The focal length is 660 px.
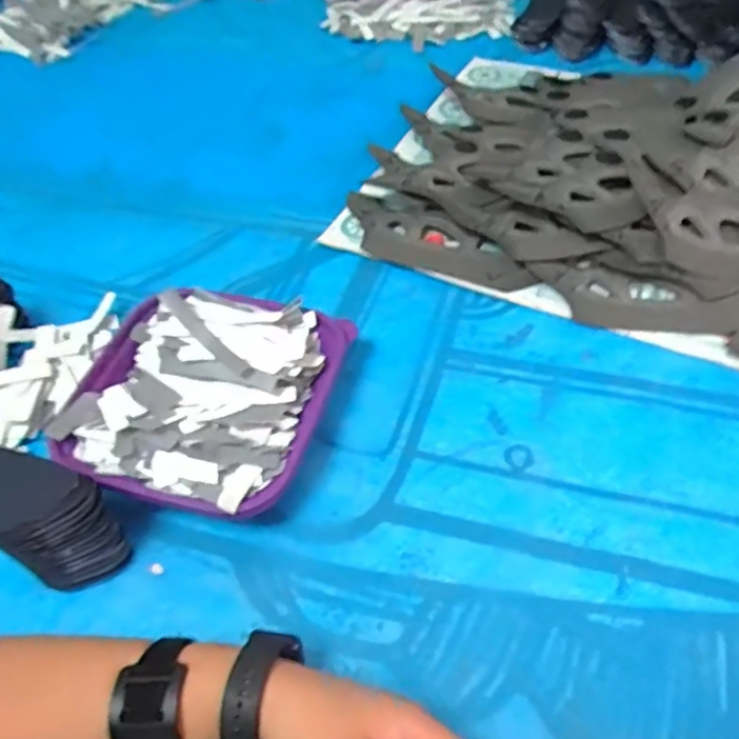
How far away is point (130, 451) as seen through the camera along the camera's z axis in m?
0.463

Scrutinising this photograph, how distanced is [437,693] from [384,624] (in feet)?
0.161

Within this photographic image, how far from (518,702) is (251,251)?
44.6cm

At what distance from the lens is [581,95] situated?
74.0cm

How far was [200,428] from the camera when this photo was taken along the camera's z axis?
46.2 centimetres

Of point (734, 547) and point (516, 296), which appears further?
point (516, 296)

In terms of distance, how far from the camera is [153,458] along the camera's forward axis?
17.51 inches

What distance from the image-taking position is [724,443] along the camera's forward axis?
46.9cm

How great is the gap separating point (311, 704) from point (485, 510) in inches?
7.05

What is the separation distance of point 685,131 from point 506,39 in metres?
0.342

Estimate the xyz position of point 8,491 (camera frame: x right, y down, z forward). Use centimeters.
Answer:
(-21.6, 7.3, 39.5)

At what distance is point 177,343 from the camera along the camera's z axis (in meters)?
0.502

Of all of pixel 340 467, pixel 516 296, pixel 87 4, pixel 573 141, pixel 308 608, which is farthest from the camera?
pixel 87 4

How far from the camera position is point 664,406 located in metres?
0.490

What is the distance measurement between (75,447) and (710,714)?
431 mm

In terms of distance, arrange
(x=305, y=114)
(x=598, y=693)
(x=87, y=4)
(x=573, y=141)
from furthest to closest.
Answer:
(x=87, y=4) > (x=305, y=114) > (x=573, y=141) > (x=598, y=693)

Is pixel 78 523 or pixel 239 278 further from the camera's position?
pixel 239 278

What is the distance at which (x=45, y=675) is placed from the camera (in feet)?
1.141

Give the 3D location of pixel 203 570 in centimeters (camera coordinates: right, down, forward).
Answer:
(-11.0, 13.4, 44.0)

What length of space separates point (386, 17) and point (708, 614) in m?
0.876

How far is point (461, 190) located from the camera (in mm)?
648

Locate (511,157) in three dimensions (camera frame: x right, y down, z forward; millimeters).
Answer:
(144, -216, 673)

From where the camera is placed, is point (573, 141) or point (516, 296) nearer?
point (516, 296)
